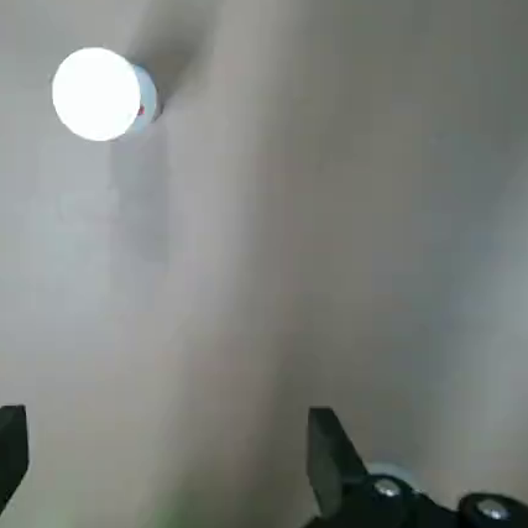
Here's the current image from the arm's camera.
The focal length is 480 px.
1. Work out how far the gripper fingertips are from the round white cap.
approximately 234 millimeters
